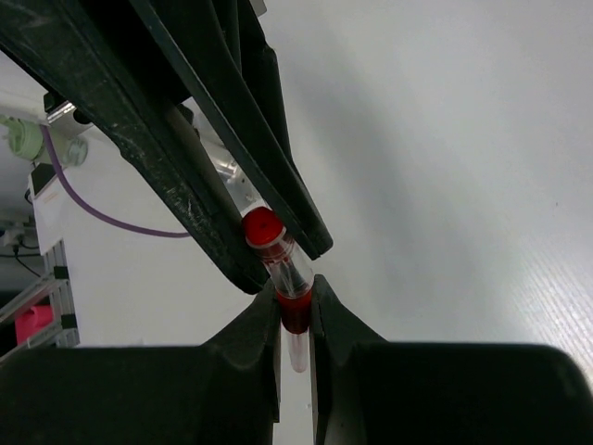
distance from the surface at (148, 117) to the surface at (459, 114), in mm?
422 mm

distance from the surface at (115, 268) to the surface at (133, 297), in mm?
80 mm

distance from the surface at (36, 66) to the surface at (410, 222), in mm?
407 mm

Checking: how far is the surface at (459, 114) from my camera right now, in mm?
415 mm

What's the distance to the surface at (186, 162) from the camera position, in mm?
66 mm

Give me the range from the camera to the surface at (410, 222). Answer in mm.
429 mm

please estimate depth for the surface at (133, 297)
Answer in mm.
659 mm

